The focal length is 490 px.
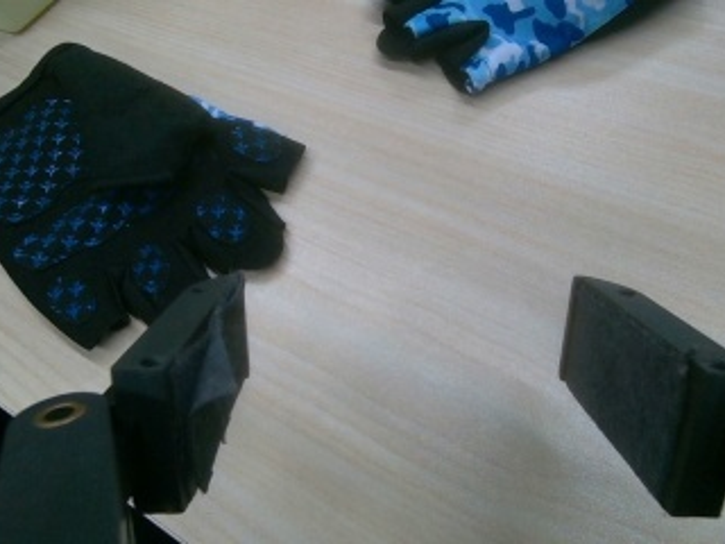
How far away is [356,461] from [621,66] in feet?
0.520

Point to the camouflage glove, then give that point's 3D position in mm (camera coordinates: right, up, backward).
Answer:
[515, 30], at (53, 83, -170)

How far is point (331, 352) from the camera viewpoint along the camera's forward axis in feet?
0.448

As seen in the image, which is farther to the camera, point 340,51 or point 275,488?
point 340,51

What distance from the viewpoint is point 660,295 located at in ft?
0.443

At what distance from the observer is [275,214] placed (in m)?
0.156

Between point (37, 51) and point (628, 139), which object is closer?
point (628, 139)

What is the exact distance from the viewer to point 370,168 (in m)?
0.164

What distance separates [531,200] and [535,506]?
0.283 feet

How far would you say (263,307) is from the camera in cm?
14.5

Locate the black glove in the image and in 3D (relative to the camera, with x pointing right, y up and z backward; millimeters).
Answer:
[112,187], at (-78, 26, -151)

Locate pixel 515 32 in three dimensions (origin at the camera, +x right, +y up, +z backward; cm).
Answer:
(5.3, 8.3, -17.0)

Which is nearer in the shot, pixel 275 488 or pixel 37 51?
pixel 275 488

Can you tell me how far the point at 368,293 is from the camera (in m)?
0.143

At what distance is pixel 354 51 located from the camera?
0.190 m

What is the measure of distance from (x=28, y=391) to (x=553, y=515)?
0.478 ft

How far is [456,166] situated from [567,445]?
0.089 meters

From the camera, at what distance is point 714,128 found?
15.7 cm

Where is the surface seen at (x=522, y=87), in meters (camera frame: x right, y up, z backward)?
(0.056, 0.065, -0.173)
